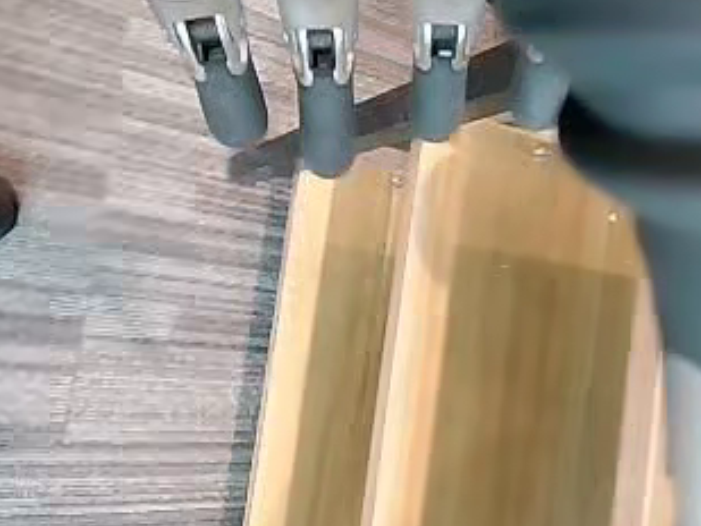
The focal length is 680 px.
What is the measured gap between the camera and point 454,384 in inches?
14.89

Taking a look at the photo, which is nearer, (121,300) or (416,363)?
(416,363)

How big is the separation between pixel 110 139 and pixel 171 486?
287 mm

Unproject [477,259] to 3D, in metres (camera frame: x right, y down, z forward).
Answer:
(0.071, -0.002, 0.377)

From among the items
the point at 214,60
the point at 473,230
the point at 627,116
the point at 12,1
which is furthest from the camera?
the point at 12,1

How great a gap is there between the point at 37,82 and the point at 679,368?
1.763 feet

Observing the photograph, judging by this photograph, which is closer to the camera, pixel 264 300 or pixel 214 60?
pixel 214 60

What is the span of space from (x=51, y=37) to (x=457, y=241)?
0.357 metres

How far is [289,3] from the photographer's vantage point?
131 millimetres

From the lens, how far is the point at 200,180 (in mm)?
577

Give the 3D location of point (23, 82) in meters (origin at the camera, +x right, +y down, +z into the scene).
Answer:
(-0.241, -0.134, 0.510)

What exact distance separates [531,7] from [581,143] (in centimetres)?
1.5

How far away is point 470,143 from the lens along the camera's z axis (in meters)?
0.370

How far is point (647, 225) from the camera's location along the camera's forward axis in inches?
2.62

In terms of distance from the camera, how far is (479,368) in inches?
14.96

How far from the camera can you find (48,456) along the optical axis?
1.711ft

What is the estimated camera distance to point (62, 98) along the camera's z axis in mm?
523

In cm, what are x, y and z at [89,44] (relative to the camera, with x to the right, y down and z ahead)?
(-20.1, -17.0, 53.3)

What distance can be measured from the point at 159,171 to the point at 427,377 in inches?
11.90

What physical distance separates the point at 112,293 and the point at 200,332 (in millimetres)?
79

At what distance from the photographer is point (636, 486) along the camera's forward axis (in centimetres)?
24.0

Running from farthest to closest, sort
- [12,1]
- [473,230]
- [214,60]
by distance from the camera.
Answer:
[12,1]
[473,230]
[214,60]

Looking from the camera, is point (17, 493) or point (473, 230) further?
point (17, 493)
